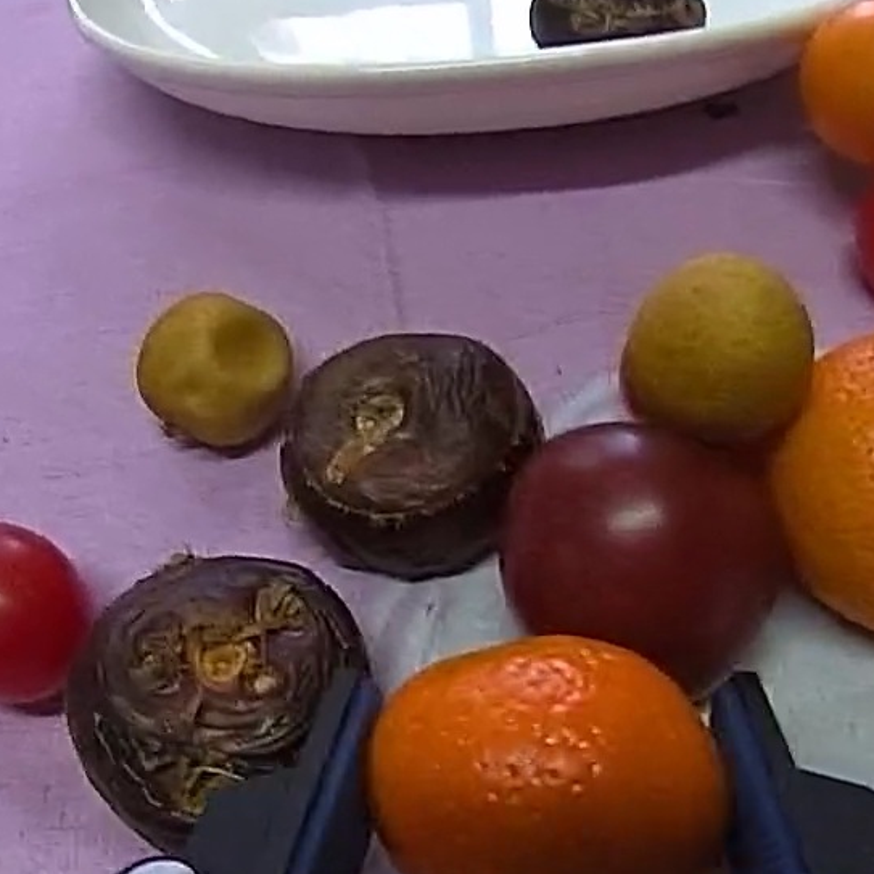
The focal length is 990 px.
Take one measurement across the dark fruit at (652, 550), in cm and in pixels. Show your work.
Actual size ≈ 3.9 cm
Opposite edges: (510, 499), (776, 596)
Size in pixels = √((776 − 510)² + (596 − 499)²) = 283 px
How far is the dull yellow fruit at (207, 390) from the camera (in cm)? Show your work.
Actual size ≈ 2.6 cm
Opposite edges: (190, 440), (240, 300)
Size in pixels = √((240 − 190)² + (440 − 300)²) = 149 px
Depth = focal length × actual size / size in pixels = 990 × 2.6 / 149 = 17.3 cm
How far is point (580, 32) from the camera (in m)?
0.21
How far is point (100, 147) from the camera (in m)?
0.24
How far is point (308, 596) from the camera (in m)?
0.13
